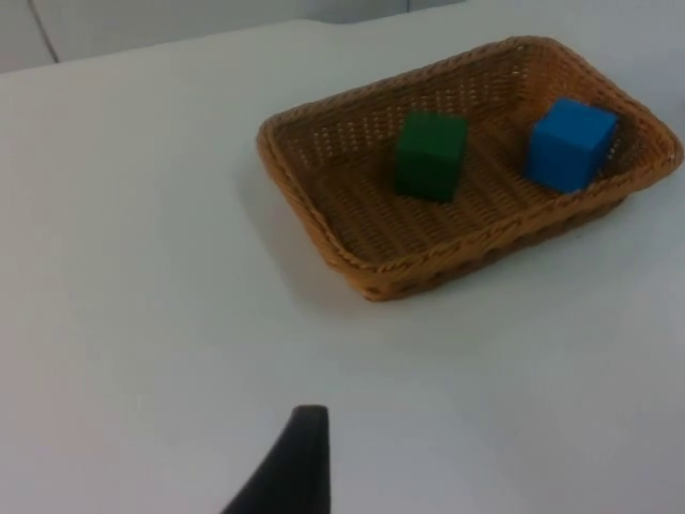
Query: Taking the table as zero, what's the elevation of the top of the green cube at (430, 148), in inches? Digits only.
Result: 2.5
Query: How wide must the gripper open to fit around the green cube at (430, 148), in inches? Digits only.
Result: 2.0
